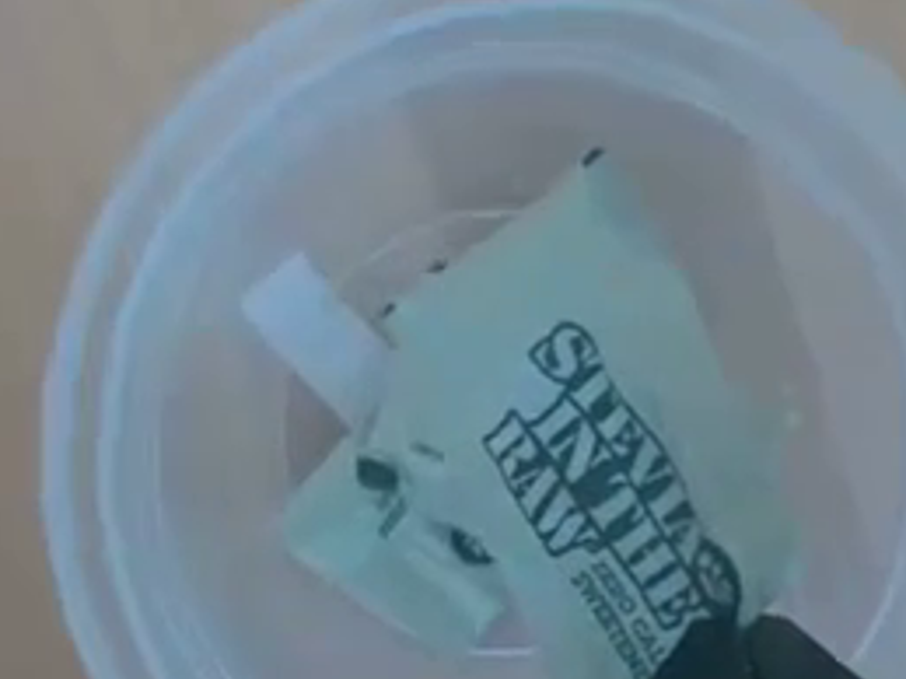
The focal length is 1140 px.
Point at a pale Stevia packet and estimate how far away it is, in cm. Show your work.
Location: (568, 432)
Edge pixels: (469, 538), (719, 363)
Apparent size = sqrt((719 - 469)**2 + (538 - 363)**2) = 305 px
Physical size ~ 3.5 cm
Depth = focal length * physical size / apparent size = 1140 * 3.5 / 305 = 13.1 cm
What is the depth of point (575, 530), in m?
0.126
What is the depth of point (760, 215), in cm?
17.4
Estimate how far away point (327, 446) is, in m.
0.161
